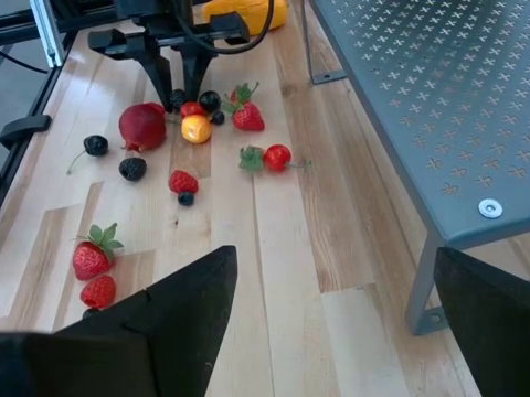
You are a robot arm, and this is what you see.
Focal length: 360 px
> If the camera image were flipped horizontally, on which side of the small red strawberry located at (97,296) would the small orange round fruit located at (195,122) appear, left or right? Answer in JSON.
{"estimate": "left"}
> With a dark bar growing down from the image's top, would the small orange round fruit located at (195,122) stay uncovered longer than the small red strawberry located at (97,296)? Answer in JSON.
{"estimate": "no"}
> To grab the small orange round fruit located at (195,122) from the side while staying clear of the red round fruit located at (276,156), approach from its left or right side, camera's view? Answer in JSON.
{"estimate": "left"}
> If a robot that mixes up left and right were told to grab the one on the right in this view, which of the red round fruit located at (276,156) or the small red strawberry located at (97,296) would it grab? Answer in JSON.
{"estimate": "the small red strawberry"}
